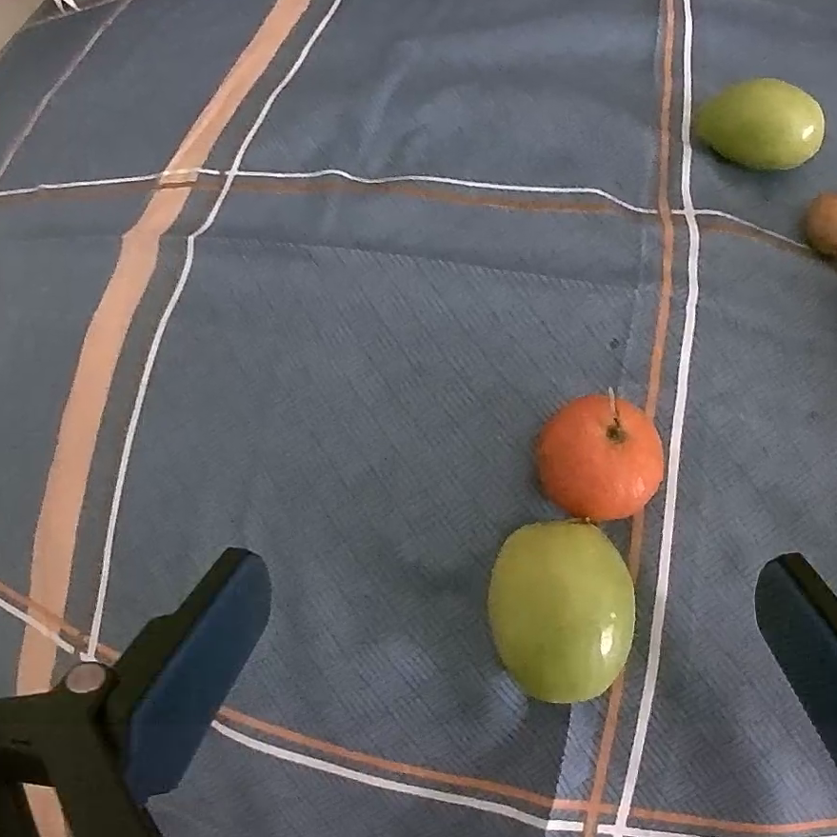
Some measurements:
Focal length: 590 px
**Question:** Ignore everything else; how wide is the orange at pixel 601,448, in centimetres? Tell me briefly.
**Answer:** Measured across, the orange at pixel 601,448 comes to 3.5 centimetres.

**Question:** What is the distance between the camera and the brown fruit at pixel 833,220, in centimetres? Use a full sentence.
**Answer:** Looking through the camera, the brown fruit at pixel 833,220 is about 18.6 centimetres away.

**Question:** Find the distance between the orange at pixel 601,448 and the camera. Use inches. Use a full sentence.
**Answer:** The z-distance from the camera to the orange at pixel 601,448 is 6.0 inches.

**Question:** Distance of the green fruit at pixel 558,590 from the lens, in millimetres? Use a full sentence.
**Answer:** The estimated depth of the green fruit at pixel 558,590 from the camera is 134 millimetres.

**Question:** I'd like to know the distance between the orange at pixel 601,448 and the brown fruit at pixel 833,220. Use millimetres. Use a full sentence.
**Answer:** The segment joining the orange at pixel 601,448 and the brown fruit at pixel 833,220 has a length of 127 millimetres.

